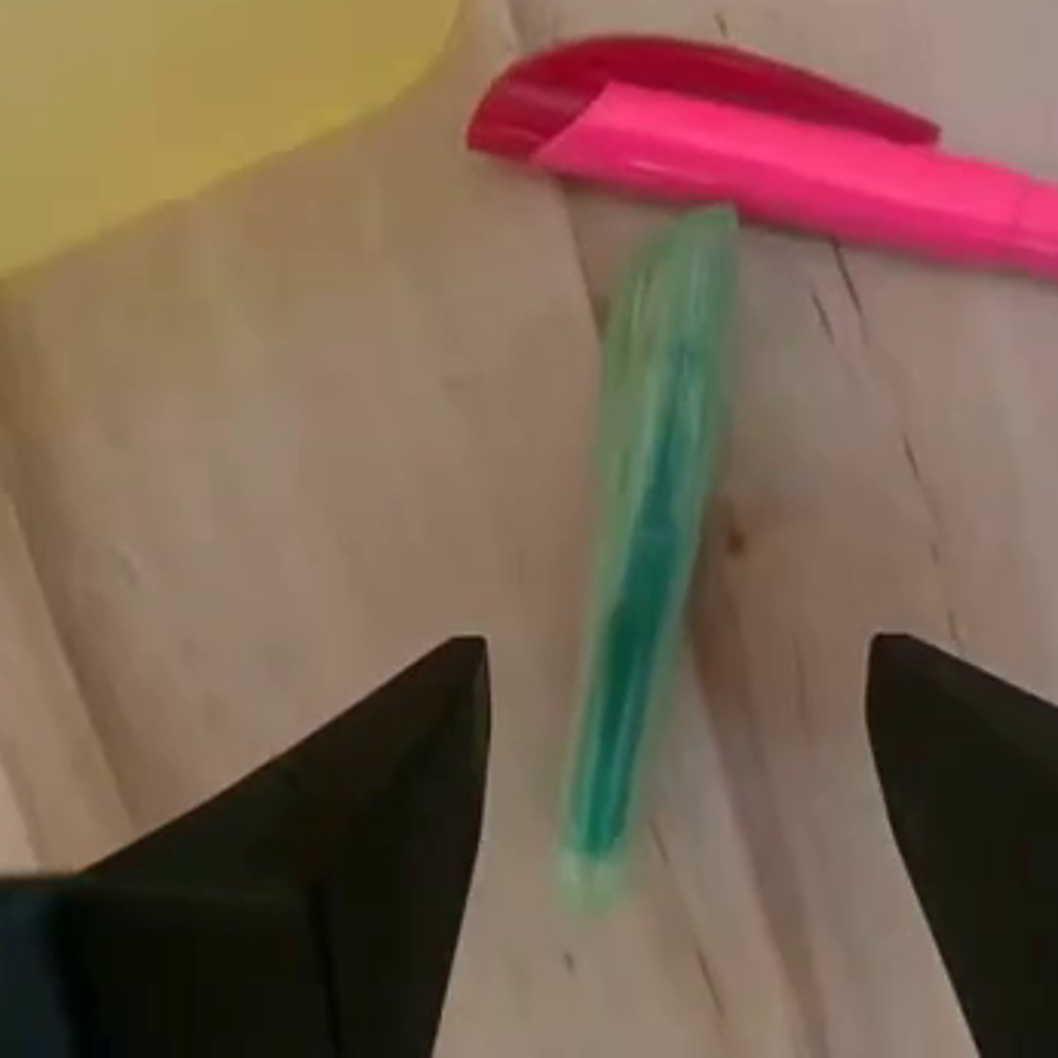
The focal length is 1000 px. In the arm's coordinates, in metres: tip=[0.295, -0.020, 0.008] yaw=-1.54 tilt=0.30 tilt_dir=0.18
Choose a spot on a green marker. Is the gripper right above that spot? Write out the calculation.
Green marker: at (645, 538)
Where the gripper would land: (683, 657)
Offset right in the image ~ -0.006 m
Offset up in the image ~ 0.016 m
Image right, in the arm's axes = (cos(yaw), sin(yaw)) = (cos(-1.54), sin(-1.54)) = (0.031, -1.000)
Image up, in the arm's axes = (-sin(yaw), cos(yaw)) = (1.000, 0.031)
Move = offset right * image right + offset up * image up = -0.006 * (0.031, -1.000) + 0.016 * (1.000, 0.031) = (0.016, 0.006) m
Goal = tip + move = (0.295, -0.020) + (0.016, 0.006) = (0.311, -0.014) m
Length of the move = sqrt(0.016**2 + 0.006**2) = 0.017 m
Lined up (within 0.02 m)? 0.017 < 0.02, so yes
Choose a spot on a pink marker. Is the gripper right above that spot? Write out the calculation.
Pink marker: at (1019, 216)
Where the gripper would land: (683, 657)
Offset right in the image ~ 0.039 m
Offset up in the image ~ 0.053 m
Image right, in the arm's axes = (cos(yaw), sin(yaw)) = (cos(-1.54), sin(-1.54)) = (0.031, -1.000)
Image up, in the arm's axes = (-sin(yaw), cos(yaw)) = (1.000, 0.031)
Move = offset right * image right + offset up * image up = 0.039 * (0.031, -1.000) + 0.053 * (1.000, 0.031) = (0.054, -0.037) m
Goal = tip + move = (0.295, -0.020) + (0.054, -0.037) = (0.349, -0.057) m
Length of the move = sqrt(0.054**2 + (-0.037)**2) = 0.065 m
Lined up (within 0.02 m)? 0.065 >= 0.02, so no
